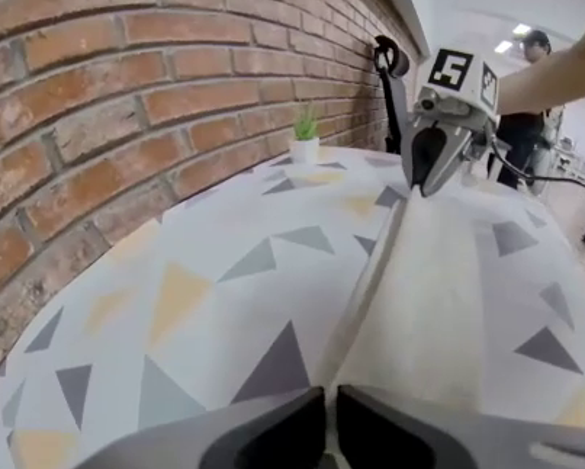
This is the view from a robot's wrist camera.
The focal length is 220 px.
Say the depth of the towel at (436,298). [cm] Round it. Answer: Approximately 14 cm.
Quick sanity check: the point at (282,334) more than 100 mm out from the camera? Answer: Yes.
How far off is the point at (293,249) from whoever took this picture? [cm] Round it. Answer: Approximately 23 cm.
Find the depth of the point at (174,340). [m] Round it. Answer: Approximately 0.15 m.
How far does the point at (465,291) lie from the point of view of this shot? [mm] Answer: Approximately 149 mm.
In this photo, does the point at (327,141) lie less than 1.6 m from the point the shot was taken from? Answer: Yes.
